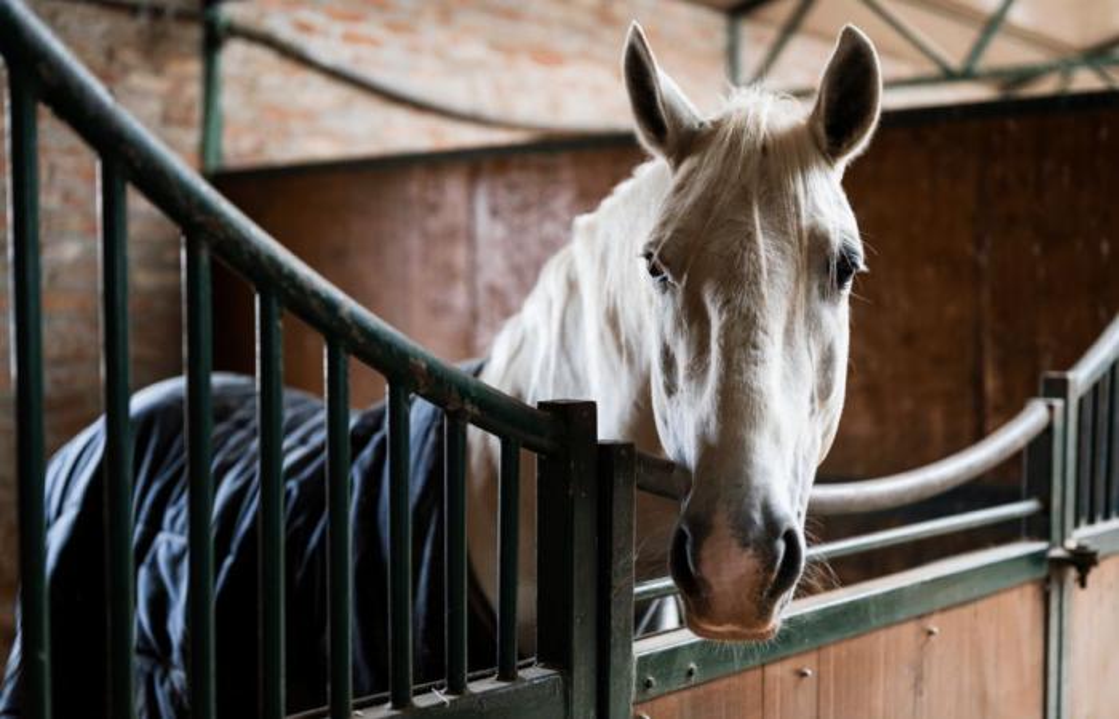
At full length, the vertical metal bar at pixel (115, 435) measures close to 52 centimetres.
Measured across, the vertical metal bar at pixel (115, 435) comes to 2 centimetres.
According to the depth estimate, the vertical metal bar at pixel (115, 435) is 143 centimetres from the camera.
